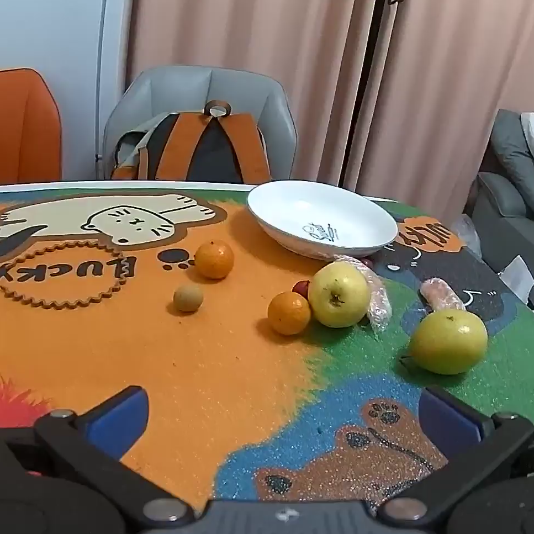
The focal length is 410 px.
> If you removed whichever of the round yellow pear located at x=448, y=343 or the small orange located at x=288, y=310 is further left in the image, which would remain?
The round yellow pear.
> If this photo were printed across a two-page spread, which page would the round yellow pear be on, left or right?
Right.
